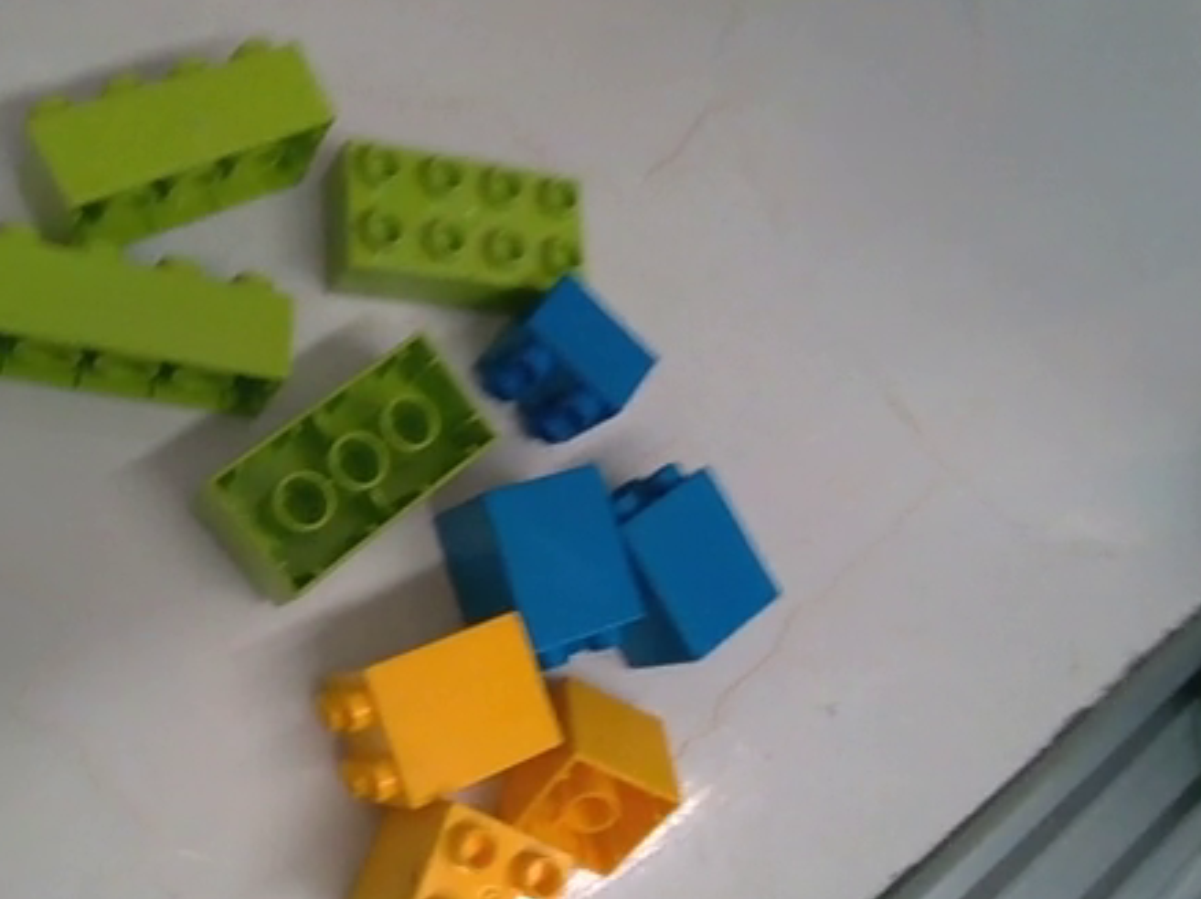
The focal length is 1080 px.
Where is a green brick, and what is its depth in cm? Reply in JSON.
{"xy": [143, 157], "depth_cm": 22.0}
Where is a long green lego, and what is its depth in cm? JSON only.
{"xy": [333, 478], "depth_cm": 23.8}
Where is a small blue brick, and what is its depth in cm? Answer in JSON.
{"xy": [568, 363], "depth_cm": 25.6}
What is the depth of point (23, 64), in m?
0.243
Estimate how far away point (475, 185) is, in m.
0.264
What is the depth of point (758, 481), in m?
0.313
